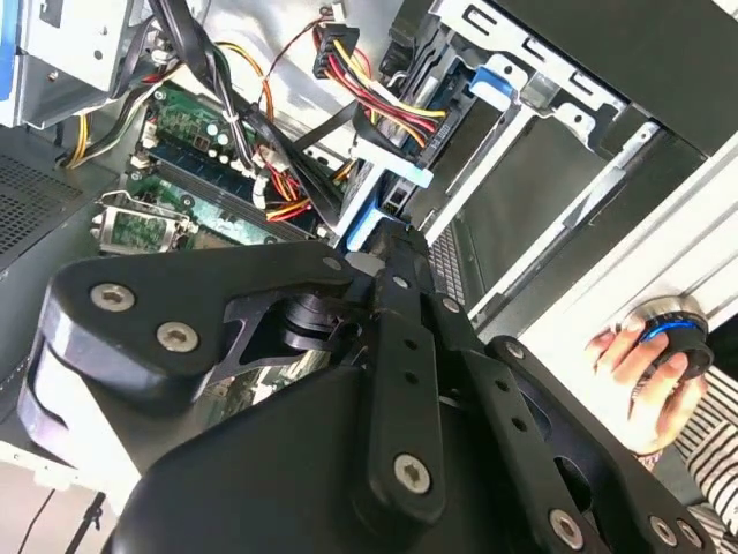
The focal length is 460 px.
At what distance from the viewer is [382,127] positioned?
0.241 meters

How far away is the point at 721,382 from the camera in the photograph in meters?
0.610

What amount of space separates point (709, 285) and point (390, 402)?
46.2 centimetres

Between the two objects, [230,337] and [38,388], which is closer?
[38,388]

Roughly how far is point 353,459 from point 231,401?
0.415 metres

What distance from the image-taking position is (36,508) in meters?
1.280

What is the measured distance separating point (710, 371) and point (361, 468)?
0.736 metres

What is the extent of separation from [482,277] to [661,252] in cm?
21.2

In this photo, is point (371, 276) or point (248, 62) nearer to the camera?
point (371, 276)

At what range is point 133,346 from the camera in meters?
0.065

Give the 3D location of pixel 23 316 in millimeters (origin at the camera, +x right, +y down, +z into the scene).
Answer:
(-246, 30, 324)

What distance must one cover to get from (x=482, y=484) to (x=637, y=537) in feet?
0.093

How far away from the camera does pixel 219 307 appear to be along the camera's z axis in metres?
0.081

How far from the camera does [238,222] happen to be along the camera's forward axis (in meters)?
0.384

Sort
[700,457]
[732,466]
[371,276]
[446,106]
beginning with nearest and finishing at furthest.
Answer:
[371,276] < [446,106] < [732,466] < [700,457]

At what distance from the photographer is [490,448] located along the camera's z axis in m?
0.079

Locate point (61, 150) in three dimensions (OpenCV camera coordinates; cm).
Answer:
(-24.4, -9.9, 36.2)

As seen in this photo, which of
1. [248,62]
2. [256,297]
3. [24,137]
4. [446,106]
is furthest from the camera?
[24,137]

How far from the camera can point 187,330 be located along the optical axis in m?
0.073

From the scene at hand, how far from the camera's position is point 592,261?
0.666 ft

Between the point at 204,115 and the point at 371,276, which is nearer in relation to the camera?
the point at 371,276

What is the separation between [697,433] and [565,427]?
27.97 inches

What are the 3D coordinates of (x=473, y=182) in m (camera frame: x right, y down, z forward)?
(0.048, -0.042, 0.207)
